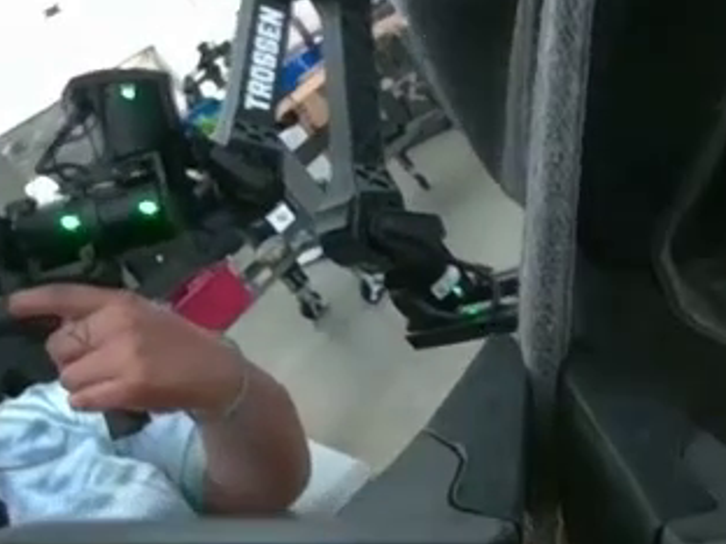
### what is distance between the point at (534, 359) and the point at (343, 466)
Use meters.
distance from the point at (534, 359) to the point at (343, 466) is roughly 0.828 m

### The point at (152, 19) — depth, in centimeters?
The depth of the point at (152, 19) is 468.0 cm.

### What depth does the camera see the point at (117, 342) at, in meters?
From the lens, the point at (117, 342) is about 0.596 m away.

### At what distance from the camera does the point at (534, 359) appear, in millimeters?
The depth of the point at (534, 359) is 93 mm.

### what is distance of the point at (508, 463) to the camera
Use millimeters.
In this image, the depth of the point at (508, 463) is roughly 68 mm.

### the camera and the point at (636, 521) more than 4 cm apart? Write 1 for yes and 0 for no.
1

